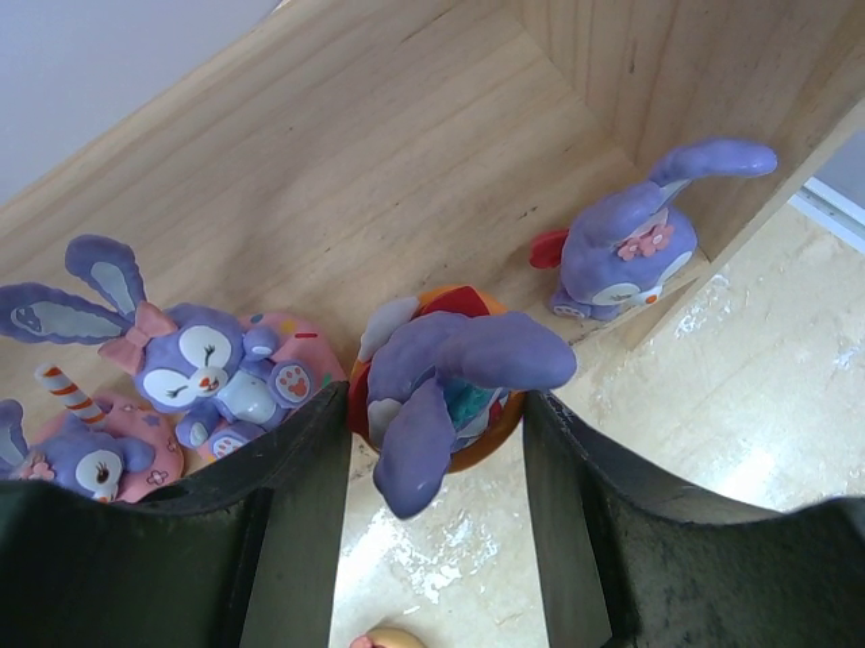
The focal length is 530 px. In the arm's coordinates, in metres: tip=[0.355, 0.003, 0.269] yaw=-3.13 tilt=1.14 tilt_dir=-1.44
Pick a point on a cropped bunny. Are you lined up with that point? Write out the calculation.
Cropped bunny: pixel (83, 459)
Spot straight below the gripper: (438, 396)
Error right in the image ≈ -0.110 m
Error up in the image ≈ -0.018 m
Image right, in the arm's axes = (cos(yaw), sin(yaw)) = (cos(-3.13), sin(-3.13)) = (-1.000, -0.012)
Image up, in the arm's axes = (-sin(yaw), cos(yaw)) = (0.012, -1.000)
Move = error right × image right + error up × image up = -0.110 × (-1.000, -0.012) + (-0.018) × (0.012, -1.000) = (0.110, 0.019) m
New position = tip + move = (0.355, 0.003) + (0.110, 0.019) = (0.465, 0.022) m
Length of the move = √(0.110² + 0.019²) = 0.112 m
Lined up (within 0.02 m)? 0.112 ≥ 0.02, so no
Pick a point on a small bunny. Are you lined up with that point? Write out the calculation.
Small bunny: pixel (191, 357)
Spot straight below the gripper: (438, 396)
Error right in the image ≈ -0.076 m
Error up in the image ≈ 0.013 m
Image right, in the arm's axes = (cos(yaw), sin(yaw)) = (cos(-3.13), sin(-3.13)) = (-1.000, -0.012)
Image up, in the arm's axes = (-sin(yaw), cos(yaw)) = (0.012, -1.000)
Move = error right × image right + error up × image up = -0.076 × (-1.000, -0.012) + 0.013 × (0.012, -1.000) = (0.076, -0.012) m
New position = tip + move = (0.355, 0.003) + (0.076, -0.012) = (0.431, -0.009) m
Length of the move = √(0.076² + (-0.012)²) = 0.077 m
Lined up (within 0.02 m)? 0.077 ≥ 0.02, so no
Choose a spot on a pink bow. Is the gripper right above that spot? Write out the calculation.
Pink bow: pixel (125, 351)
Spot straight below the gripper: (438, 396)
Error right in the image ≈ -0.090 m
Error up in the image ≈ 0.013 m
Image right, in the arm's axes = (cos(yaw), sin(yaw)) = (cos(-3.13), sin(-3.13)) = (-1.000, -0.012)
Image up, in the arm's axes = (-sin(yaw), cos(yaw)) = (0.012, -1.000)
Move = error right × image right + error up × image up = -0.090 × (-1.000, -0.012) + 0.013 × (0.012, -1.000) = (0.090, -0.012) m
New position = tip + move = (0.355, 0.003) + (0.090, -0.012) = (0.445, -0.009) m
Length of the move = √(0.090² + (-0.012)²) = 0.091 m
Lined up (within 0.02 m)? 0.091 ≥ 0.02, so no
